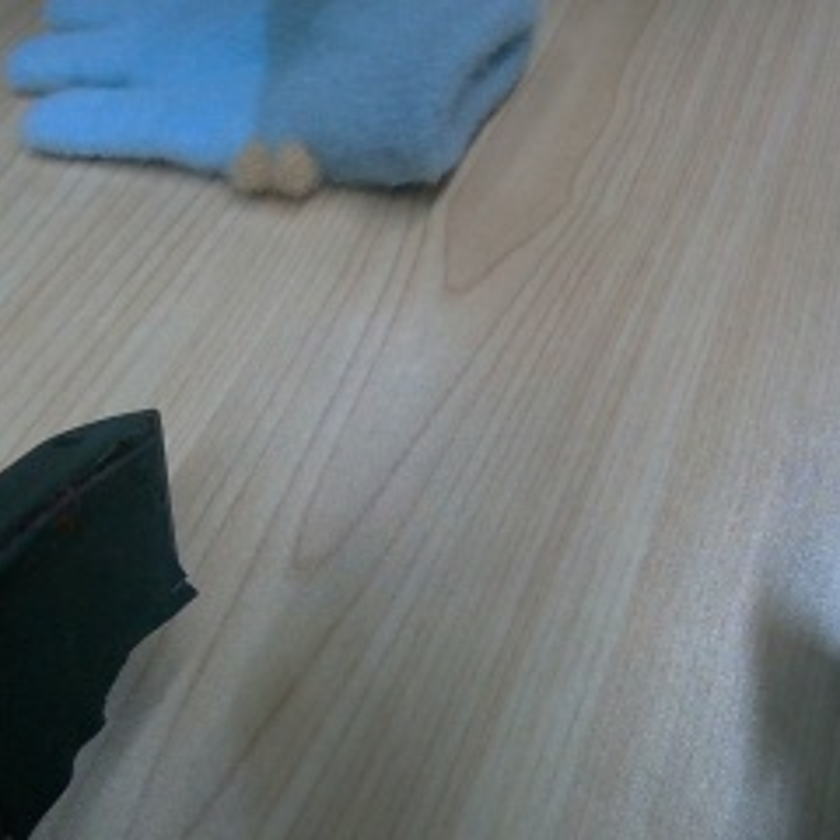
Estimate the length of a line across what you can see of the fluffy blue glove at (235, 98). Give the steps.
True size ~ 10.9 cm
Opposite edges: (40, 98), (498, 98)
Size in the image = 498 - 40 = 458 px
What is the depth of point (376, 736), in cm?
10.2
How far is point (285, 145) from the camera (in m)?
0.156
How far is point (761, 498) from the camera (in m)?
0.117
